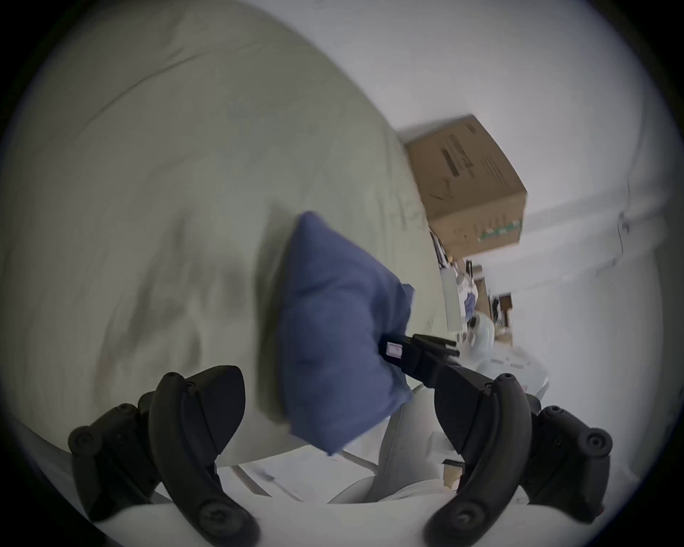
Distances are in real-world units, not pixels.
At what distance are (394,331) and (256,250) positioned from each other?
20.3 centimetres

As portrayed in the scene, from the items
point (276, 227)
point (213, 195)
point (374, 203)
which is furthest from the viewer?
point (374, 203)

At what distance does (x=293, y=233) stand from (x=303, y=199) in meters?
0.059

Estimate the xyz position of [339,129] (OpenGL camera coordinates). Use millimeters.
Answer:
(-6, 310, -371)

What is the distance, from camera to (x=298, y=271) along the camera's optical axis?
173mm

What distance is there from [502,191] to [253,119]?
0.923 meters

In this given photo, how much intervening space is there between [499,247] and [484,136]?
658 mm

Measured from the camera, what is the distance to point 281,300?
0.577 feet

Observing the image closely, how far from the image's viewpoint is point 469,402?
6.2cm

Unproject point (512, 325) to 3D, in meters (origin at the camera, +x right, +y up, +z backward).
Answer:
(2.478, -0.750, -2.224)

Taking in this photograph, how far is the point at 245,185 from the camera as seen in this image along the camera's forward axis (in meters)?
0.169

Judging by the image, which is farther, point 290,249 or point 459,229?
point 459,229

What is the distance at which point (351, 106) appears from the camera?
1.641 ft

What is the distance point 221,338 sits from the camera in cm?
12.5

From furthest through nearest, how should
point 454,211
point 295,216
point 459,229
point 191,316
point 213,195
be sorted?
point 459,229
point 454,211
point 295,216
point 213,195
point 191,316

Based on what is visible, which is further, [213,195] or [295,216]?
[295,216]

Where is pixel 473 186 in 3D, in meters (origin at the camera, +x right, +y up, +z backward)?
(0.590, 0.392, -0.737)

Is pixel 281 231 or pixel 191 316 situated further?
pixel 281 231

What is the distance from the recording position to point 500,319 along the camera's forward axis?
2.314 metres

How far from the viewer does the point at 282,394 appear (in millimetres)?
152

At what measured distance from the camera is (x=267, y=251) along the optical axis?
0.176 meters

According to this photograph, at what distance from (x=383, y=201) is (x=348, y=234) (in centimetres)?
20.4

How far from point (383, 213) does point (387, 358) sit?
11.83 inches
